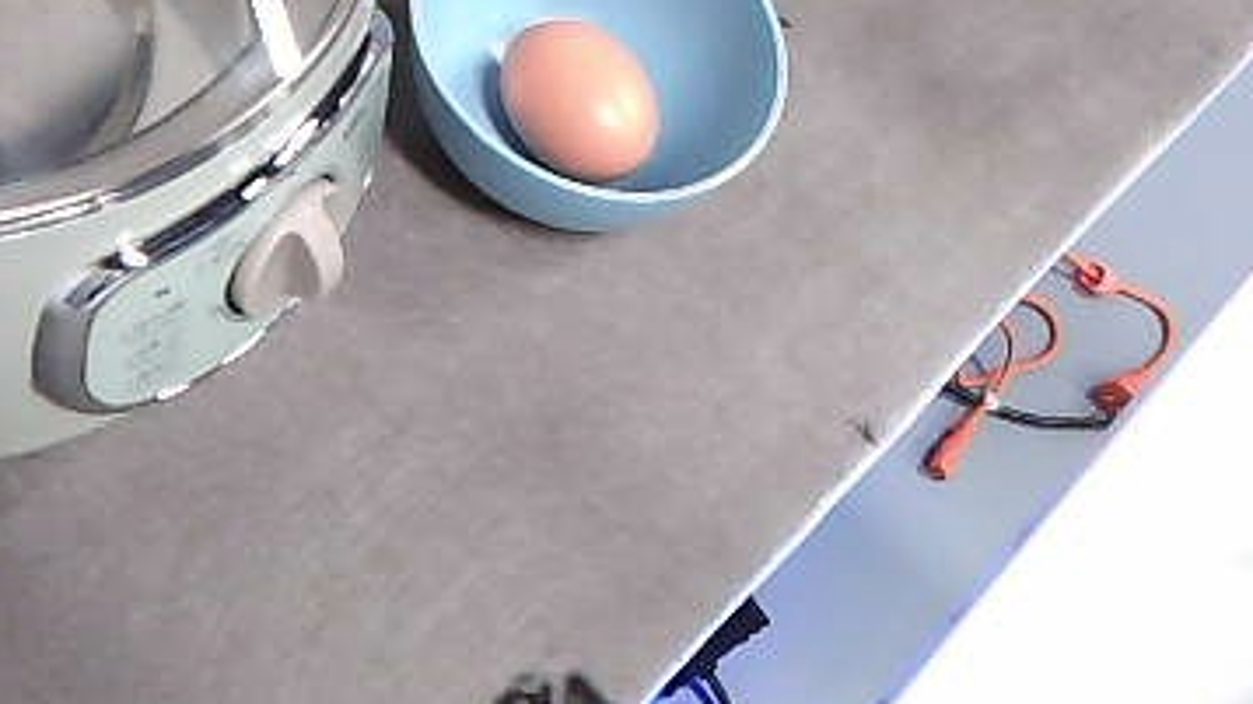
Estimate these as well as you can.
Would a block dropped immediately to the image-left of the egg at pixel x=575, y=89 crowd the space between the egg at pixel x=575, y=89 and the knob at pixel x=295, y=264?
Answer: yes
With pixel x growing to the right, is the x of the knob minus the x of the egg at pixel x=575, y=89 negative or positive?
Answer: negative
